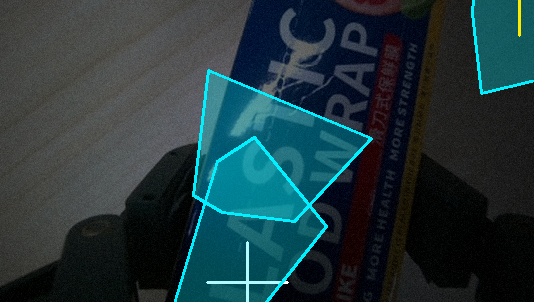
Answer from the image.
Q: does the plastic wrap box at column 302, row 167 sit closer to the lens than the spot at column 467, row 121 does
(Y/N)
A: Y
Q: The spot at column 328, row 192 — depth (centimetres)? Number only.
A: 6.2
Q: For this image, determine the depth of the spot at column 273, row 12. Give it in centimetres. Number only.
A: 6.8
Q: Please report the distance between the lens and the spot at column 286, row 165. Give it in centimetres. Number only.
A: 6.3
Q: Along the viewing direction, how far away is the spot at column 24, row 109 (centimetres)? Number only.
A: 11.1
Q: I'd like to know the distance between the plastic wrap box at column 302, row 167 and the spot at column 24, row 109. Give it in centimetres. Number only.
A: 11.0
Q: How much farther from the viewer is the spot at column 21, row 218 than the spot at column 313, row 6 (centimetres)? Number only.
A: 3.7
